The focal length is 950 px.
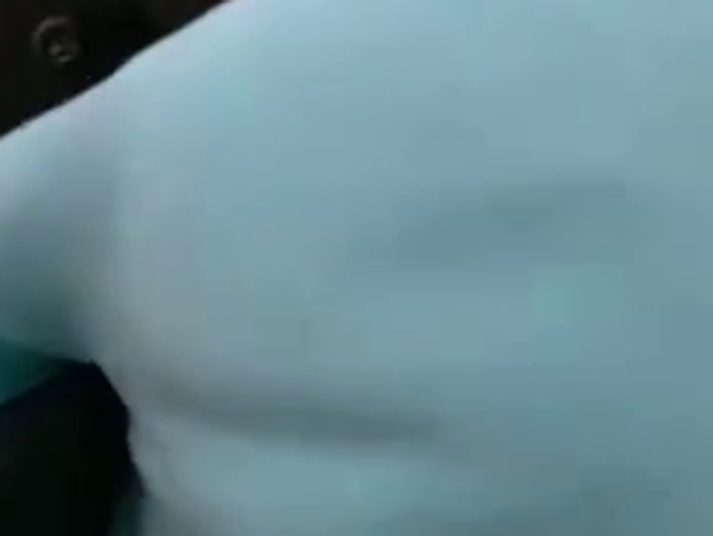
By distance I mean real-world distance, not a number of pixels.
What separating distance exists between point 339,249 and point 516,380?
16 mm

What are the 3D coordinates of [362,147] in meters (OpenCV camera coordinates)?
(0.000, -0.009, 0.070)

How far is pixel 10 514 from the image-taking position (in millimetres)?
74

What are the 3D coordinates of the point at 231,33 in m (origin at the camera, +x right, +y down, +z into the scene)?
(-0.010, -0.019, 0.075)

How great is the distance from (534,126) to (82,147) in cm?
3.7

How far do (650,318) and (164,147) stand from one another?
0.039 m

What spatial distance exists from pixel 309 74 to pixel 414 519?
34mm

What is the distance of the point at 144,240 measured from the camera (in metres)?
0.075

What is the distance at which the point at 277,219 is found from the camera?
0.234 feet

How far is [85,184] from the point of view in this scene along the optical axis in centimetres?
7.8

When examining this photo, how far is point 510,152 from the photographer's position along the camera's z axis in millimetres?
69

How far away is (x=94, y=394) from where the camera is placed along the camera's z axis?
0.093 metres

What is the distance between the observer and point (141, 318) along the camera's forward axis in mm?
76

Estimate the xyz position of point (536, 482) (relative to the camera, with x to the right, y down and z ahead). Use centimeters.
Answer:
(1.2, 1.5, 6.6)

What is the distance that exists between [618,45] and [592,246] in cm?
1.5

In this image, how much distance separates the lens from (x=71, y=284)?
8.0 cm

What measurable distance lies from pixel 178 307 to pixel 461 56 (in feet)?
0.095

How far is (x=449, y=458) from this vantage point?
0.067 metres
